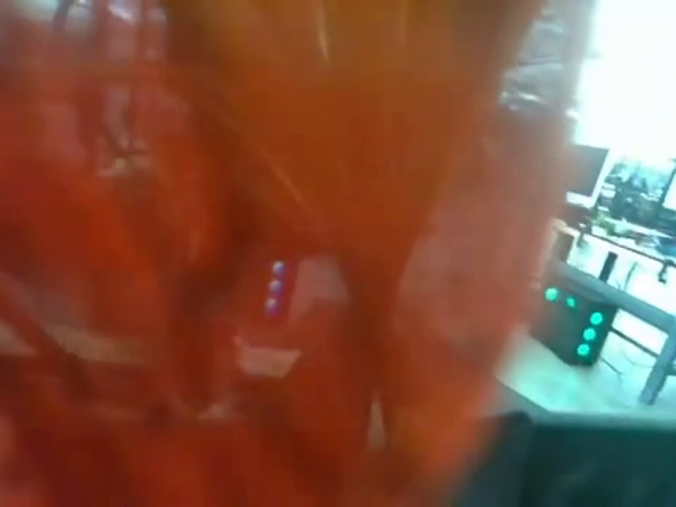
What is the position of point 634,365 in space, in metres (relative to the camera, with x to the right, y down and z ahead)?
(1.962, 0.743, 3.125)

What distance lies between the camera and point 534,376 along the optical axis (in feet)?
9.57

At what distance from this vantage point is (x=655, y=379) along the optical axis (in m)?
2.90

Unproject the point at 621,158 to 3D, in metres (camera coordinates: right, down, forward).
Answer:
(2.189, -0.736, 3.625)

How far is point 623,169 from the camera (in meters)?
3.60

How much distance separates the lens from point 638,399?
2859mm

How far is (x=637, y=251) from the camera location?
10.212ft

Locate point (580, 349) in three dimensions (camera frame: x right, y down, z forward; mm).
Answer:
(1627, 648, 3152)

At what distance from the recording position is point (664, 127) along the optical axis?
3533 mm

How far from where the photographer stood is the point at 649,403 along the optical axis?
9.300 ft

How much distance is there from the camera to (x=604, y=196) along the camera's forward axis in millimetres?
3607

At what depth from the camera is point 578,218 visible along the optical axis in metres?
3.66
